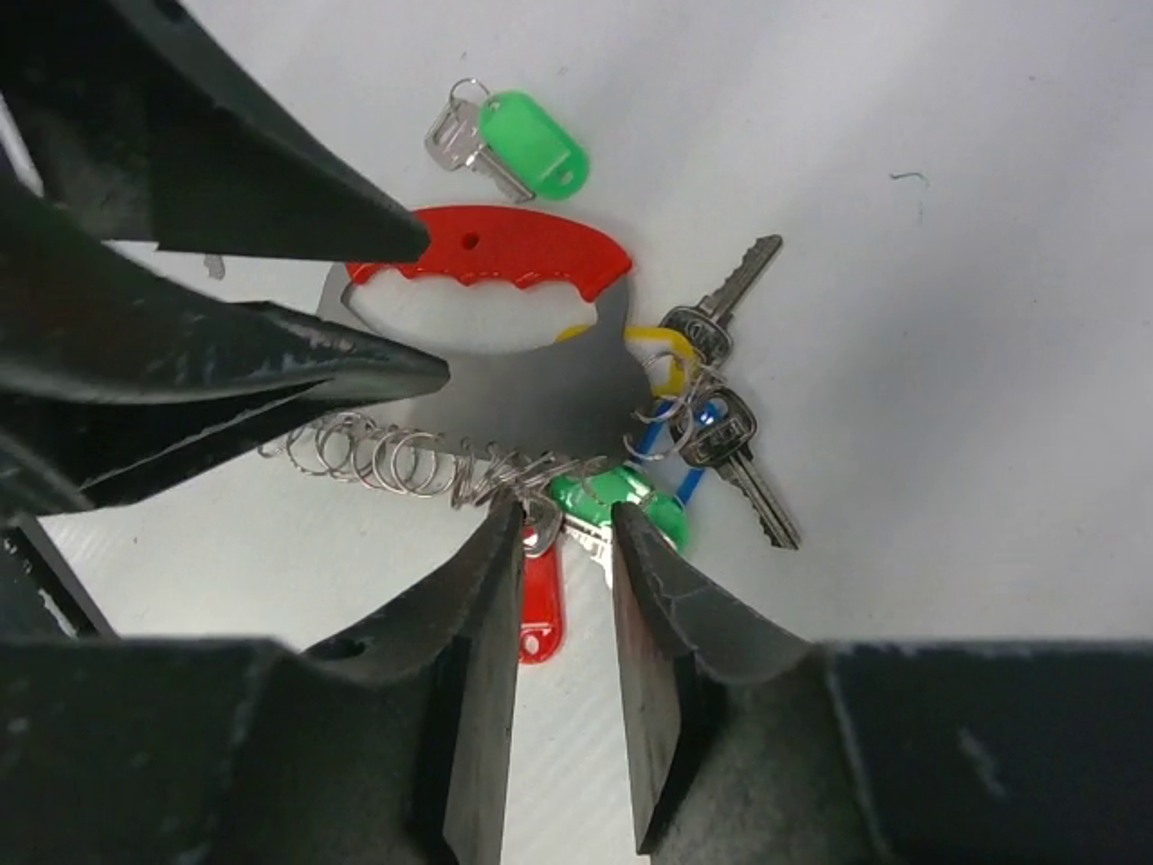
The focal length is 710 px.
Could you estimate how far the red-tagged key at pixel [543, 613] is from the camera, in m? ~0.217 m
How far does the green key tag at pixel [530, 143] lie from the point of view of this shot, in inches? ~9.5 in
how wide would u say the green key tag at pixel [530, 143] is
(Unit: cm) ~2.2 cm
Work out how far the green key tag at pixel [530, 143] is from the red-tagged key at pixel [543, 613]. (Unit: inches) ~6.2 in
